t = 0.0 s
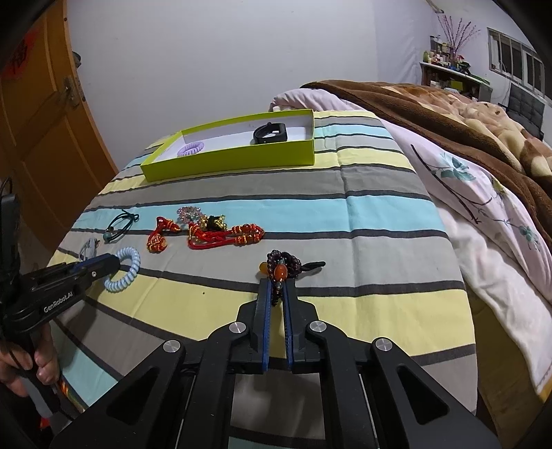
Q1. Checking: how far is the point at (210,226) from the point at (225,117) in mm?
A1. 1286 millimetres

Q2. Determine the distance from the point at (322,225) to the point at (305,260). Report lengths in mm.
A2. 38 millimetres

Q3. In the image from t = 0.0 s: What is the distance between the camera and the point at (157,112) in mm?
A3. 1020 millimetres

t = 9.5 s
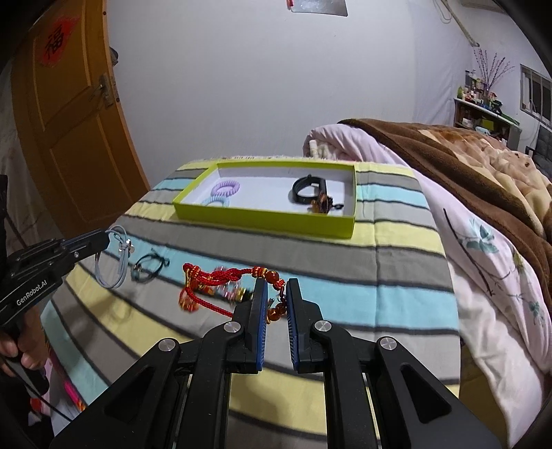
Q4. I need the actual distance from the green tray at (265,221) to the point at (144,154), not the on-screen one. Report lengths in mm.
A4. 1351 millimetres

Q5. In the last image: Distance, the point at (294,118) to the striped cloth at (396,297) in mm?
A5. 1337 millimetres

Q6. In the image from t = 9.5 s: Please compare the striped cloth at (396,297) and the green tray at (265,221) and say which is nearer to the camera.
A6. the striped cloth

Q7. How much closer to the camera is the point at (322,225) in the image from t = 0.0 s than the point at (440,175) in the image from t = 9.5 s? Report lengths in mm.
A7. 257 millimetres

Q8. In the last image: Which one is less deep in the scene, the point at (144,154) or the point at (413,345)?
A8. the point at (413,345)

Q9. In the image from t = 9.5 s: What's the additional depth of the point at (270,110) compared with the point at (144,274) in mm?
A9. 934 millimetres

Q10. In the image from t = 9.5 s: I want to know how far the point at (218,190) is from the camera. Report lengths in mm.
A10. 393 millimetres

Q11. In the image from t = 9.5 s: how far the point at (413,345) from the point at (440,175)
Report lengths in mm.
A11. 514 millimetres

